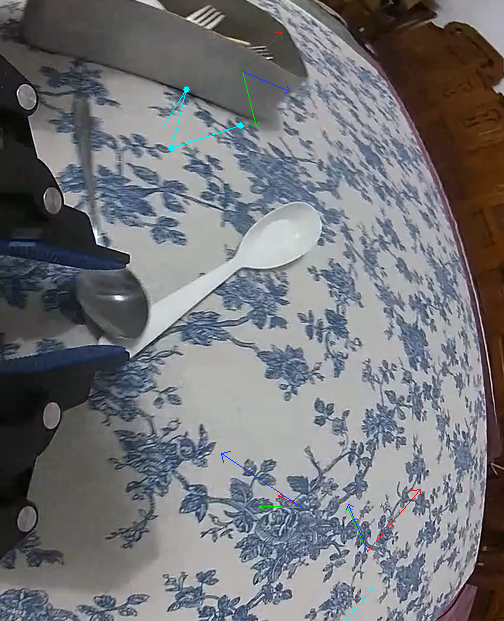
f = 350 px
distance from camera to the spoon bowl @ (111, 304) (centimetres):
12.5
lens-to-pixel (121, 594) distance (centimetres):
10.0
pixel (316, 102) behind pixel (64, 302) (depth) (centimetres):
21.2
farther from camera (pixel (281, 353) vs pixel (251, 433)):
pixel (281, 353)
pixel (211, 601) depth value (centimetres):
12.2
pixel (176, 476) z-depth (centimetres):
13.3
